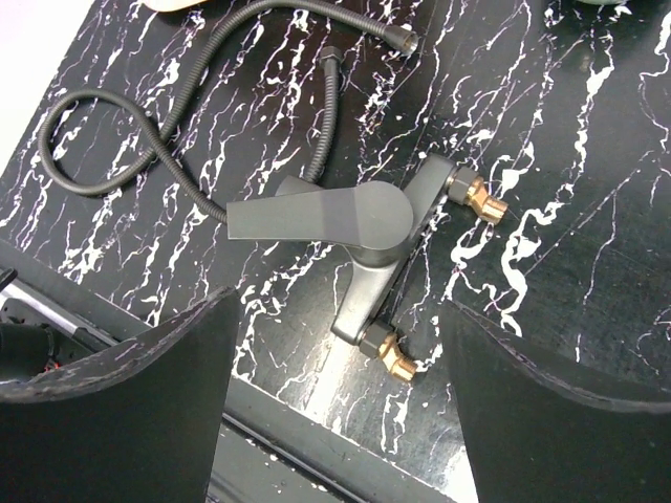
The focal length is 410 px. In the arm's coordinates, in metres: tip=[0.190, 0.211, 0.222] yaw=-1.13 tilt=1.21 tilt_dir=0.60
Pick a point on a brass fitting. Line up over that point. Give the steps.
Brass fitting: at (402, 367)
Going straight down, the gripper lands at: (434, 351)
Error right in the picture ≈ -0.023 m
Error up in the picture ≈ -0.013 m
Picture right, in the arm's axes = (cos(yaw), sin(yaw)) = (cos(-1.13), sin(-1.13)) = (0.427, -0.904)
Picture up, in the arm's axes = (-sin(yaw), cos(yaw)) = (0.904, 0.427)
Move = error right × picture right + error up × picture up = -0.023 × (0.427, -0.904) + (-0.013) × (0.904, 0.427) = (-0.022, 0.015) m
Target = tip + move = (0.190, 0.211) + (-0.022, 0.015) = (0.168, 0.226) m
Distance to move = √((-0.022)² + 0.015²) = 0.027 m
Lined up before moving (within 0.02 m)? 0.027 ≥ 0.02, so no
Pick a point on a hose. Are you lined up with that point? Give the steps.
Hose: at (402, 39)
Going straight down, the gripper lands at: (434, 351)
Error right in the picture ≈ -0.005 m
Error up in the picture ≈ 0.300 m
Picture right, in the arm's axes = (cos(yaw), sin(yaw)) = (cos(-1.13), sin(-1.13)) = (0.427, -0.904)
Picture up, in the arm's axes = (-sin(yaw), cos(yaw)) = (0.904, 0.427)
Move = error right × picture right + error up × picture up = -0.005 × (0.427, -0.904) + 0.300 × (0.904, 0.427) = (0.269, 0.133) m
Target = tip + move = (0.190, 0.211) + (0.269, 0.133) = (0.459, 0.344) m
Distance to move = √(0.269² + 0.133²) = 0.300 m
Lined up (within 0.02 m)? 0.300 ≥ 0.02, so no
